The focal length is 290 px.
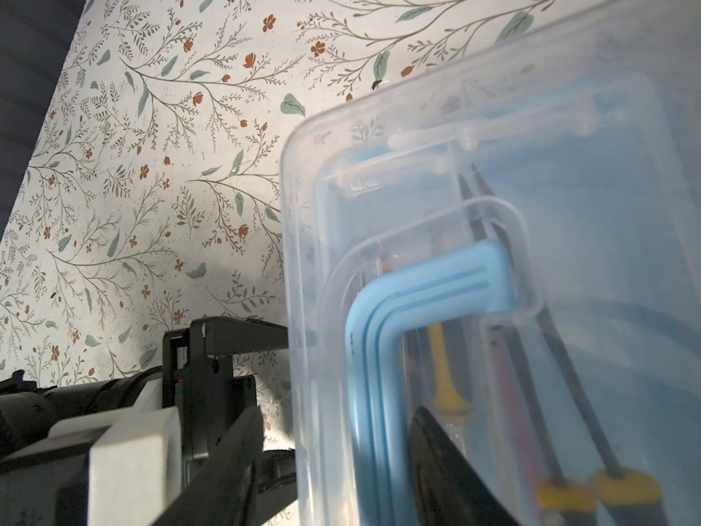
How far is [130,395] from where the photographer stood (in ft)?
0.562

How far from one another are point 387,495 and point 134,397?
160 millimetres

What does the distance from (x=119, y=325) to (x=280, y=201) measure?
238 mm

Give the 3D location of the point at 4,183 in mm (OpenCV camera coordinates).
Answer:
(-580, -126, 462)

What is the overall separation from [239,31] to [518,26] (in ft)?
0.880

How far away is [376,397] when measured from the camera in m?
0.096

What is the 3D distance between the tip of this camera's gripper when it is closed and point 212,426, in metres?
0.101

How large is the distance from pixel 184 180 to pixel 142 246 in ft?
0.287

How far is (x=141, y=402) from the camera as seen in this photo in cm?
12.9

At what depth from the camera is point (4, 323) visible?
416 mm

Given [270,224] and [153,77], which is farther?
[153,77]

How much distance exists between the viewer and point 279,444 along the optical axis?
24.0 centimetres

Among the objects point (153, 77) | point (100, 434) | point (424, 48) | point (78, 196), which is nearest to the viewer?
point (100, 434)

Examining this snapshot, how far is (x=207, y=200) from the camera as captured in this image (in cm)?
29.8

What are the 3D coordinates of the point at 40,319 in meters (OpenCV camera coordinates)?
(-0.425, 0.072, 0.383)

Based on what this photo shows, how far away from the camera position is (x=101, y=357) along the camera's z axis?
1.080ft

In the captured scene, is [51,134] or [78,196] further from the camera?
[51,134]

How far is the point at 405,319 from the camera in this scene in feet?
0.326

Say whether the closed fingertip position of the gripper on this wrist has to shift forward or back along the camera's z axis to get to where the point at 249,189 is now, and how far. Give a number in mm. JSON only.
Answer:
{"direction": "forward", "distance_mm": 184}

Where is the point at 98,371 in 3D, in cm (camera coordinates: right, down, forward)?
(-29.1, 11.7, 32.8)

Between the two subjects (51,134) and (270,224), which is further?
(51,134)

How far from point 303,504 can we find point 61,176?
0.538 meters

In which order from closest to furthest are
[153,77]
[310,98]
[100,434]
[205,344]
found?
[100,434]
[205,344]
[310,98]
[153,77]

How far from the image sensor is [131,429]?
9.7 centimetres

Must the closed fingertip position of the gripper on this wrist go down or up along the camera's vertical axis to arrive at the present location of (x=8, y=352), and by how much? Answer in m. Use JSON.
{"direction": "down", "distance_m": 0.073}

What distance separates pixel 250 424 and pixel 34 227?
1.843 feet

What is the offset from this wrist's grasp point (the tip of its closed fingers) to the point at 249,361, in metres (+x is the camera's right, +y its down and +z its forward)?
(-0.085, 0.033, 0.163)
